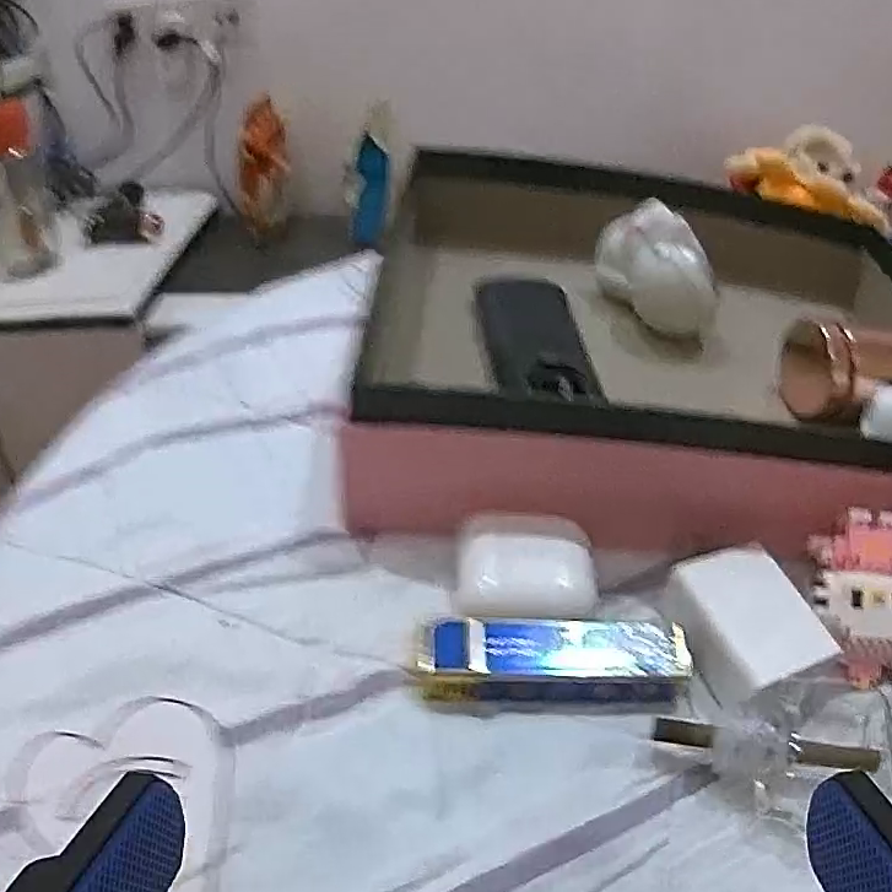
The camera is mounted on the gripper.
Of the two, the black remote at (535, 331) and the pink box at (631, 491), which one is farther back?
the black remote
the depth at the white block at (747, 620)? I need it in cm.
22.4 cm
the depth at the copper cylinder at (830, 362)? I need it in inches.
11.6 in
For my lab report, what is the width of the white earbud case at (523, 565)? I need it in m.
0.044 m
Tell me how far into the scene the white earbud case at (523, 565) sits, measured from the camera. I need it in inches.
9.1 in
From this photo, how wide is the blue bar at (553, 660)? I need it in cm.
2.5 cm
